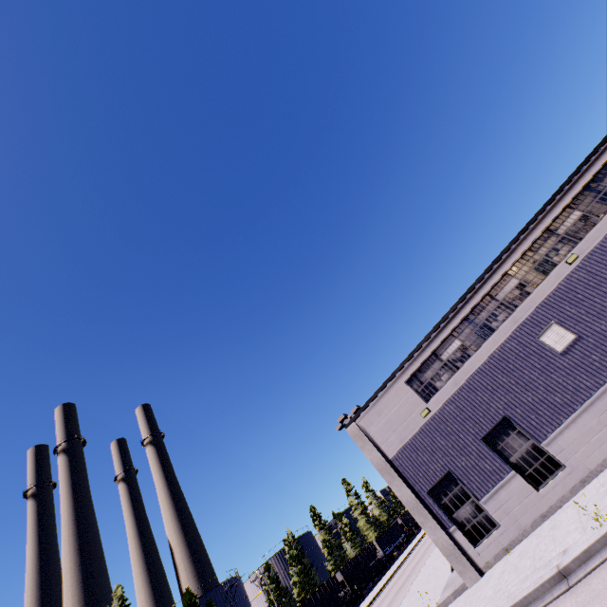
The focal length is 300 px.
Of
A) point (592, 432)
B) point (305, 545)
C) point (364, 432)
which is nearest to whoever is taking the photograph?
point (592, 432)

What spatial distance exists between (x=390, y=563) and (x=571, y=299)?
192ft

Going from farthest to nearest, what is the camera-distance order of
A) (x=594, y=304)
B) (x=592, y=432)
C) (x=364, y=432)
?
(x=364, y=432)
(x=594, y=304)
(x=592, y=432)

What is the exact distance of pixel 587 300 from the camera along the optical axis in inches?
499

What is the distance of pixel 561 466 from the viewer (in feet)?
39.0

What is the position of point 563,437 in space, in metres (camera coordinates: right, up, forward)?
(10.25, -5.28, 11.95)

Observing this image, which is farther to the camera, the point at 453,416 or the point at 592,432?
the point at 453,416

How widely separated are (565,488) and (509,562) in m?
3.47

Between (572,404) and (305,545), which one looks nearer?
(572,404)

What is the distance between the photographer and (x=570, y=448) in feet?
38.6

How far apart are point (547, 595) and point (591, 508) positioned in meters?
3.19

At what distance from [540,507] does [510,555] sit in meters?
2.12

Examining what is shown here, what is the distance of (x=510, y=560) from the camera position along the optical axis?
441 inches

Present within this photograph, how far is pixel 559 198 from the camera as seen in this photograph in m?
14.2

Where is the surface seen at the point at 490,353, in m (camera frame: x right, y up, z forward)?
(8.69, -2.31, 14.09)

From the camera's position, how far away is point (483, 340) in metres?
14.5

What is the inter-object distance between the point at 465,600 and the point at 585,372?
9.96 m

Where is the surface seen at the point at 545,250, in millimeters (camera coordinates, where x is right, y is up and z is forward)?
(11241, 2442, 14078)

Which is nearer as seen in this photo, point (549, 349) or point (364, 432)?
point (549, 349)

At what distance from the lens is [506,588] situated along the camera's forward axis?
954 cm

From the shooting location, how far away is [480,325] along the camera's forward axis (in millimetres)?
14758

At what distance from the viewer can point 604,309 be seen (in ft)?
40.3

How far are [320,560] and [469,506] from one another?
65960 millimetres
